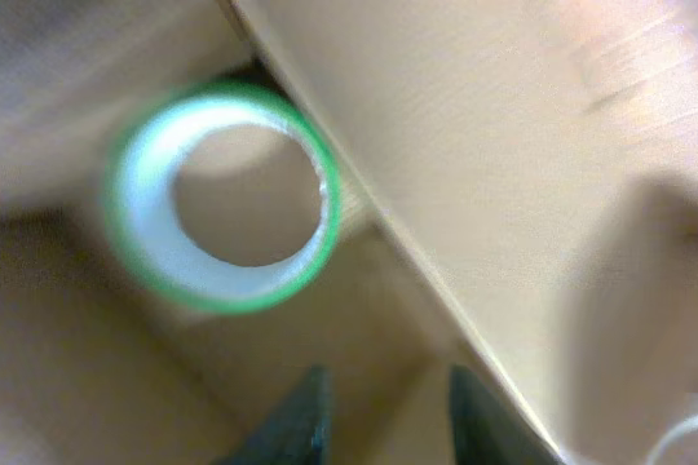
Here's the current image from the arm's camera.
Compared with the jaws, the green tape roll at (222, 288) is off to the left.
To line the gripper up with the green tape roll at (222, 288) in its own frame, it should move 0.077 m to the left and 0.032 m down.
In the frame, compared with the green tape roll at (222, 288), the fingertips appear lower.
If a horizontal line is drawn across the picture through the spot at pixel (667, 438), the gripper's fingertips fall above it.
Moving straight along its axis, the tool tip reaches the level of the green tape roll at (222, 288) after 0.091 m.
